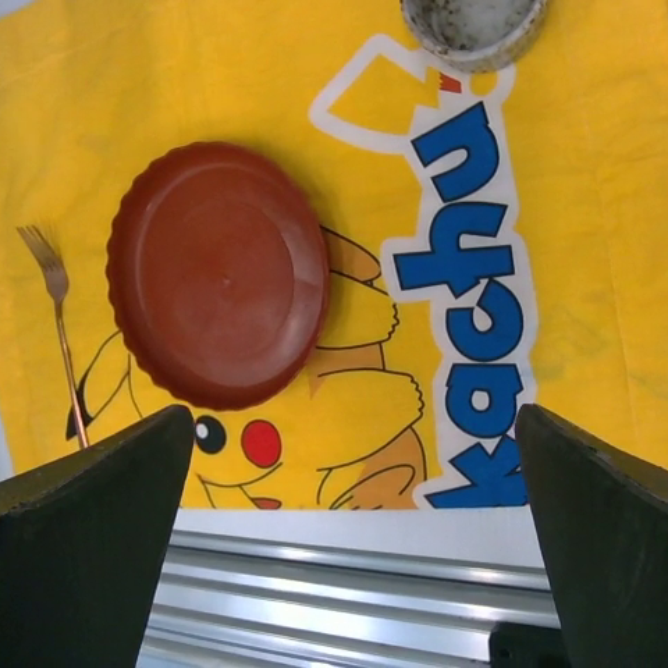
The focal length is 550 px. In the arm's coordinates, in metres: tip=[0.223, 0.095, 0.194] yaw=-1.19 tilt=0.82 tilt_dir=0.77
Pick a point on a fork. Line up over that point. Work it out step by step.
Fork: pixel (52, 265)
Where the gripper would land: (472, 335)
Error right in the image ≈ -0.331 m
Error up in the image ≈ 0.039 m
Image right, in the arm's axes = (cos(yaw), sin(yaw)) = (cos(-1.19), sin(-1.19)) = (0.372, -0.928)
Image up, in the arm's axes = (-sin(yaw), cos(yaw)) = (0.928, 0.372)
Move = error right × image right + error up × image up = -0.331 × (0.372, -0.928) + 0.039 × (0.928, 0.372) = (-0.087, 0.322) m
Target = tip + move = (0.223, 0.095) + (-0.087, 0.322) = (0.136, 0.417) m
Length of the move = √((-0.087)² + 0.322²) = 0.334 m
Already lined up (within 0.02 m)? 0.334 ≥ 0.02, so no
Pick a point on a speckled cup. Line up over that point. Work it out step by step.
Speckled cup: pixel (479, 35)
Where the gripper would land: (472, 335)
Error right in the image ≈ 0.001 m
Error up in the image ≈ 0.160 m
Image right, in the arm's axes = (cos(yaw), sin(yaw)) = (cos(-1.19), sin(-1.19)) = (0.372, -0.928)
Image up, in the arm's axes = (-sin(yaw), cos(yaw)) = (0.928, 0.372)
Move = error right × image right + error up × image up = 0.001 × (0.372, -0.928) + 0.160 × (0.928, 0.372) = (0.149, 0.059) m
Target = tip + move = (0.223, 0.095) + (0.149, 0.059) = (0.372, 0.154) m
Length of the move = √(0.149² + 0.059²) = 0.160 m
Already lined up (within 0.02 m)? 0.160 ≥ 0.02, so no
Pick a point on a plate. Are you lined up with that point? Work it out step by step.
Plate: pixel (219, 265)
Where the gripper would land: (472, 335)
Error right in the image ≈ -0.172 m
Error up in the image ≈ 0.040 m
Image right, in the arm's axes = (cos(yaw), sin(yaw)) = (cos(-1.19), sin(-1.19)) = (0.372, -0.928)
Image up, in the arm's axes = (-sin(yaw), cos(yaw)) = (0.928, 0.372)
Move = error right × image right + error up × image up = -0.172 × (0.372, -0.928) + 0.040 × (0.928, 0.372) = (-0.027, 0.174) m
Target = tip + move = (0.223, 0.095) + (-0.027, 0.174) = (0.196, 0.269) m
Length of the move = √((-0.027)² + 0.174²) = 0.176 m
Lined up (within 0.02 m)? 0.176 ≥ 0.02, so no
